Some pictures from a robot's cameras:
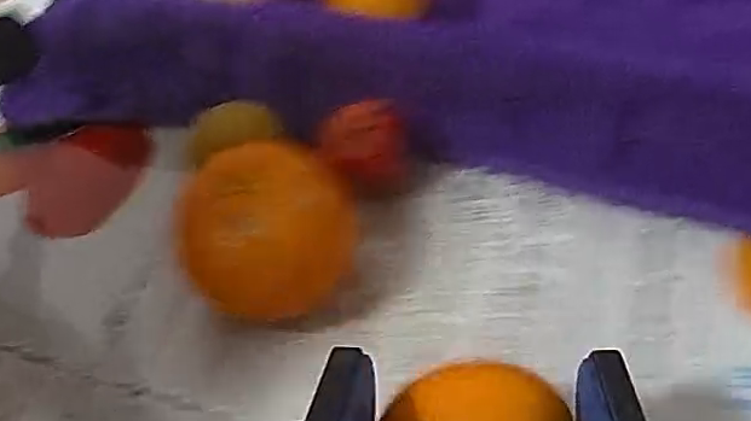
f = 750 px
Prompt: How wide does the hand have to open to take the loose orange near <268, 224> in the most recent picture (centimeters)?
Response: The span of the loose orange near <268, 224> in the most recent picture from edge to edge is 4.1 centimetres.

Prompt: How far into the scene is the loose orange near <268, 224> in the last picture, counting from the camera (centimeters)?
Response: The scene depth at the loose orange near <268, 224> in the last picture is 14.9 centimetres.

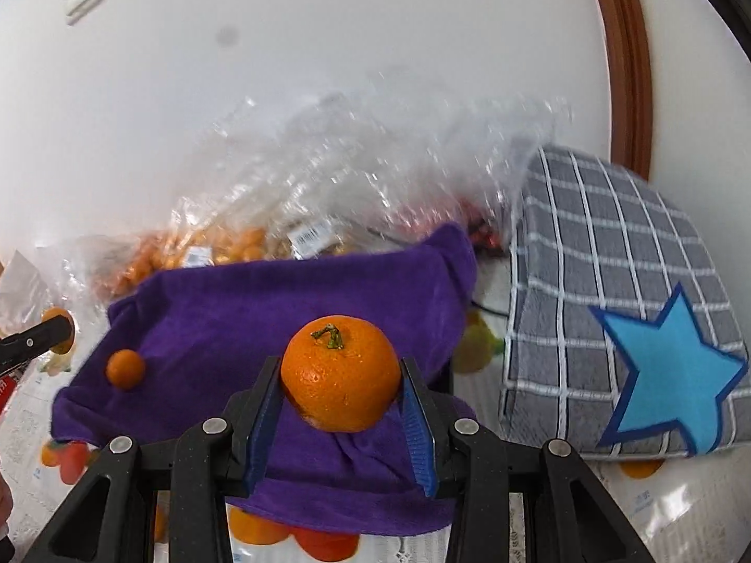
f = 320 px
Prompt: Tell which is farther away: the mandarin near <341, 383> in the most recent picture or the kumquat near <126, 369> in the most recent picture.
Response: Between the mandarin near <341, 383> in the most recent picture and the kumquat near <126, 369> in the most recent picture, the object deeper in the scene is the kumquat.

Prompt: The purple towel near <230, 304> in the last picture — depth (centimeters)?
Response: The distance between the lens and the purple towel near <230, 304> in the last picture is 32.5 centimetres.

